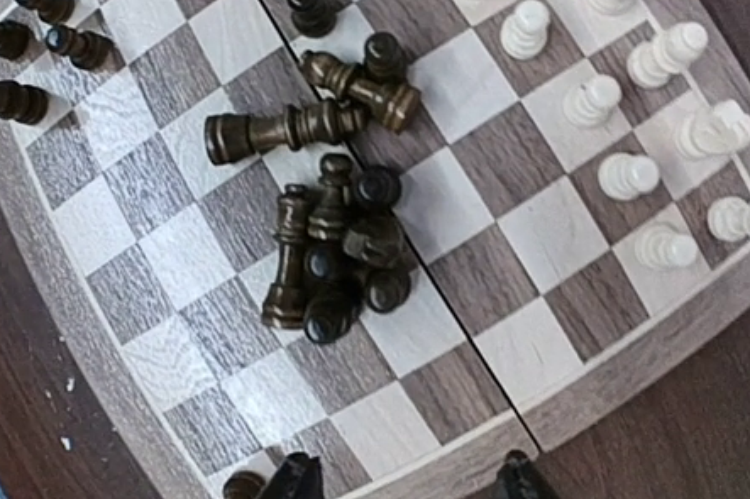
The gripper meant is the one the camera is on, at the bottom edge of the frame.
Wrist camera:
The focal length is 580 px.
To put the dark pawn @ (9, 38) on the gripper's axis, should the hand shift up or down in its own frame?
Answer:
up
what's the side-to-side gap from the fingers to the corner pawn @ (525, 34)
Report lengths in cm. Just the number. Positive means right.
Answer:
3.9
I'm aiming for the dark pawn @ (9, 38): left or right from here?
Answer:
left
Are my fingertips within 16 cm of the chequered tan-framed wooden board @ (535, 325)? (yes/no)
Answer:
yes
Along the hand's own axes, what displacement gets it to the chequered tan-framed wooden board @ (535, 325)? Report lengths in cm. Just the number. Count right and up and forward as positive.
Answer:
[4.6, -3.9, 9.1]
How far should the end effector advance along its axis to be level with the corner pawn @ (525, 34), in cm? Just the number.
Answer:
11.5
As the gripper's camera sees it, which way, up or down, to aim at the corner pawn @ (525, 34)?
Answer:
up
